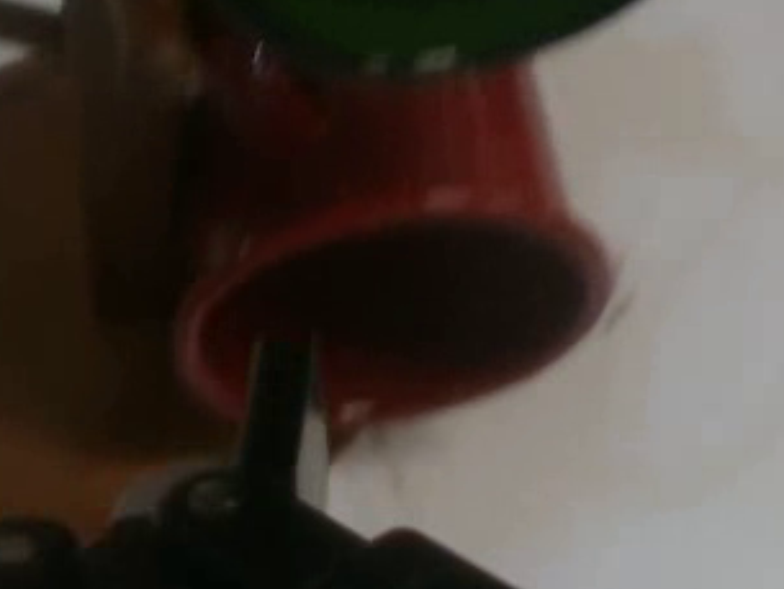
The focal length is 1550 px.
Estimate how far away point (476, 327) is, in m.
0.361
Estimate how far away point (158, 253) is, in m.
0.360
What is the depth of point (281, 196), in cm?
30.3
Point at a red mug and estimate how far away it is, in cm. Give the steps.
Pixel: (381, 222)
Endpoints: (188, 226), (605, 260)
Span in pixels = sqrt((605 - 188)^2 + (260 - 226)^2) = 418 px
Physical span ≈ 8.7 cm
Depth = focal length * physical span / span in pixels = 1550 * 8.7 / 418 = 32.3 cm
